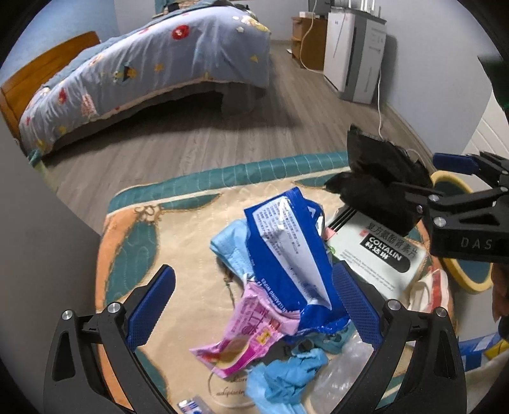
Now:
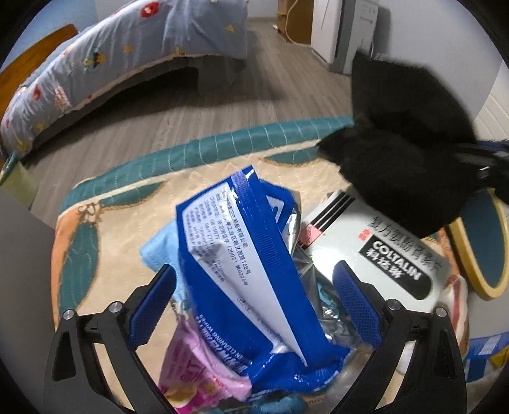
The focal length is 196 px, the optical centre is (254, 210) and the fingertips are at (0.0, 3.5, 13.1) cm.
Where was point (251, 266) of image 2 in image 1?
[300, 242]
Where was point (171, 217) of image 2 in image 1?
[226, 220]
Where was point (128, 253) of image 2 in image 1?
[189, 247]
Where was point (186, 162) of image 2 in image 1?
[237, 180]
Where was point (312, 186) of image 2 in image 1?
[328, 203]
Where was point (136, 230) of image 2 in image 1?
[196, 229]
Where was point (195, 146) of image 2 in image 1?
[243, 169]
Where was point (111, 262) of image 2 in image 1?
[171, 253]
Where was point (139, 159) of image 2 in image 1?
[195, 174]
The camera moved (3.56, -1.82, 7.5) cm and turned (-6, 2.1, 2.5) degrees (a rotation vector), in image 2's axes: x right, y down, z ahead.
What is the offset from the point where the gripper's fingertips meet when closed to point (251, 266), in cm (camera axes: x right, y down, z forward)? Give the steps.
Match in image 1: (300, 242)
Lens distortion: small
Without the rotation = (300, 242) rotated by (6, -2.1, -2.5) degrees = (293, 219)
Shift in y = 219 - 266 = -47 px
Pixels from centre = 219 - 210 = 9 px
Depth = (focal length × move down - pixels from centre × move ahead) / shift = (196 × (-1.82) - 9 × 7.5) / (-47) = (-356.72 - 67.5) / (-47) = -424.22 / (-47) = 9.0 cm
Right of the camera = (x - centre x) × depth / focal length = (251 - 254) × 9.0 / 196 = -0.1 cm
Down from the camera = (y - centre y) × depth / focal length = (266 - 210) × 9.0 / 196 = 2.6 cm
Offset = (right, down, depth) - fingertips = (-0.1, 2.6, 9.0) - (0.0, 3.5, 13.1) = (-0.1, -0.9, -4.1) cm
Between the fingers? no
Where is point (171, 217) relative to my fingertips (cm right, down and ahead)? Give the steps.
Match in image 1: (226, 220)
Lens distortion: too large to triangulate
Depth ≈ 18.1 cm
Right of the camera ≈ -8.2 cm
Down from the camera ≈ 0.7 cm
Offset = (right, down, depth) - fingertips = (-8.2, 0.7, 18.1) - (0.0, 3.5, 13.1) = (-8.2, -2.8, 5.0) cm
Between the fingers? no
